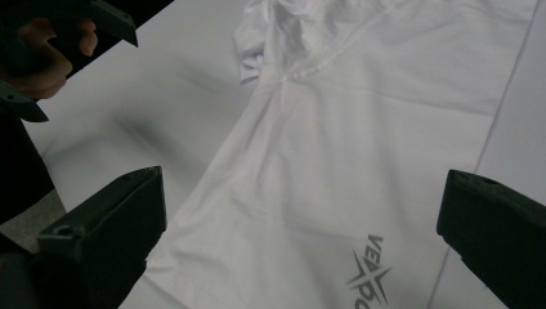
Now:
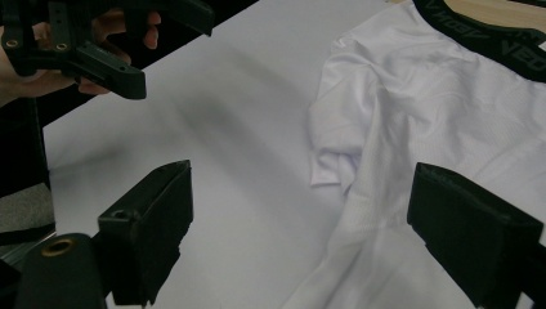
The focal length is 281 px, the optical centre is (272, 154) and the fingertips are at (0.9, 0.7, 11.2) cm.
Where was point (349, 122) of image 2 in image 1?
[258, 31]
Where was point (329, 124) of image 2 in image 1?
[246, 36]
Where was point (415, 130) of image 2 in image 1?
[305, 27]
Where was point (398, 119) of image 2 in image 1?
[291, 21]
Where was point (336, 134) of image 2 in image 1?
[250, 40]
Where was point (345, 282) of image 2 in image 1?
[264, 117]
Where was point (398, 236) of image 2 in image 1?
[297, 85]
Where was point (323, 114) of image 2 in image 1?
[242, 32]
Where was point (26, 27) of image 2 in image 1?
out of view
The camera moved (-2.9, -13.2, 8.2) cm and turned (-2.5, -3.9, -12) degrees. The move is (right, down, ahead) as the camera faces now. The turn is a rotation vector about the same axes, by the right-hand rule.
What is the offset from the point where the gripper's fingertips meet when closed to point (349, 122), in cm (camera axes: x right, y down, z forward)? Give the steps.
Match in image 1: (258, 31)
Lens distortion: small
With the camera's turn undone = (258, 31) rotated by (2.5, 3.9, 12) degrees = (305, 18)
Disparity in y = 18 - 122 = -104 px
Pixels from centre = 18 - 154 = -136 px
Depth = (focal length · move down - pixels from centre · move ahead) / disparity = (281 · (-13.2) - (-136) · 8.2) / (-104) = (-3709.2 - (-1115.2)) / (-104) = -2594 / (-104) = 24.9 cm
Right of the camera = (x - centre x) · depth / focal length = (349 - 272) · 24.9 / 281 = 6.8 cm
Down from the camera = (y - centre y) · depth / focal length = (122 - 154) · 24.9 / 281 = -2.8 cm
Offset = (right, down, depth) - fingertips = (6.8, -2.8, 24.9) - (0.9, 0.7, 11.2) = (5.9, -3.5, 13.7) cm
Between the fingers? no
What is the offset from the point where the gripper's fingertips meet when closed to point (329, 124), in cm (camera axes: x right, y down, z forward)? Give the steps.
Match in image 1: (246, 36)
Lens distortion: small
With the camera's turn undone = (246, 36) rotated by (2.5, 3.9, 12) degrees = (292, 21)
Disparity in y = 21 - 124 = -103 px
Pixels from centre = 21 - 154 = -133 px
Depth = (focal length · move down - pixels from centre · move ahead) / disparity = (281 · (-13.2) - (-133) · 8.2) / (-103) = (-3709.2 - (-1090.6)) / (-103) = -2618.6 / (-103) = 25.4 cm
Right of the camera = (x - centre x) · depth / focal length = (329 - 272) · 25.4 / 281 = 5.2 cm
Down from the camera = (y - centre y) · depth / focal length = (124 - 154) · 25.4 / 281 = -2.7 cm
Offset = (right, down, depth) - fingertips = (5.2, -2.7, 25.4) - (0.9, 0.7, 11.2) = (4.3, -3.4, 14.2) cm
Between the fingers? no
